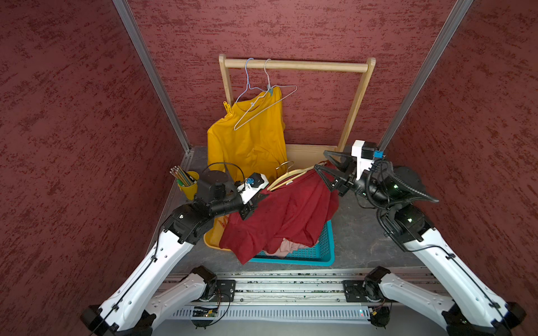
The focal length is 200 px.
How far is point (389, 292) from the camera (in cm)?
60.9
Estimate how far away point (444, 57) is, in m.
0.81
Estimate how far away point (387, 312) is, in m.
0.72
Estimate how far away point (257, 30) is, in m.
0.77
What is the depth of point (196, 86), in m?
0.96
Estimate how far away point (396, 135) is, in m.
1.12
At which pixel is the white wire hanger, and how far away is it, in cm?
(278, 101), 91.7 cm
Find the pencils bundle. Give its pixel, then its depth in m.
(178, 172), 0.895 m
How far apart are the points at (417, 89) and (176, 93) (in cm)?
114.6
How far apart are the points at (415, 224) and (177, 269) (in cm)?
83.3
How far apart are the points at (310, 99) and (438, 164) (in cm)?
62.1
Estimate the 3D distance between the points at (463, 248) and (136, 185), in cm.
125.6
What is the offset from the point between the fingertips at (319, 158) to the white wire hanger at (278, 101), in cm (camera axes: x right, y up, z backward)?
-10.6, 27.5, -37.0
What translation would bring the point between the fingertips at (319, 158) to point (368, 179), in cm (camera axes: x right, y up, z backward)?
11.0, -5.3, 5.1
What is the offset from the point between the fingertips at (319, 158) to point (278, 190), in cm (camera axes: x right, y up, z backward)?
-10.6, -9.7, -10.2
